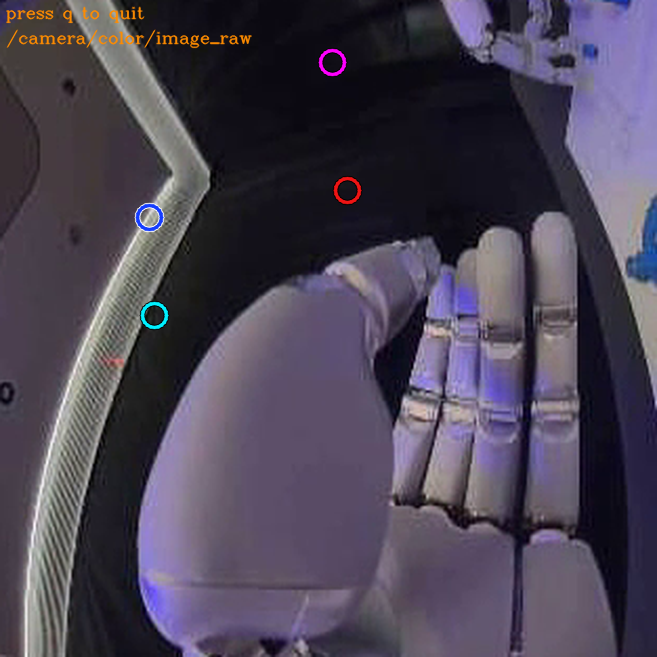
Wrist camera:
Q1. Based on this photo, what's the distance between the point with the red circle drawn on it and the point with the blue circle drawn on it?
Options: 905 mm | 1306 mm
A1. 905 mm

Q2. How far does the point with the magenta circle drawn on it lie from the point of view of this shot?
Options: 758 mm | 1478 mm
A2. 758 mm

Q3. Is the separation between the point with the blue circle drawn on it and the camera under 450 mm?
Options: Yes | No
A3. No

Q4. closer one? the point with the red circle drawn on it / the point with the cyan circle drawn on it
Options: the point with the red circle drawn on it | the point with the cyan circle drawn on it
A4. the point with the red circle drawn on it

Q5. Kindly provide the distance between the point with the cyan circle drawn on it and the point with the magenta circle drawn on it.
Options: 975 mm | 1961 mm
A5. 975 mm

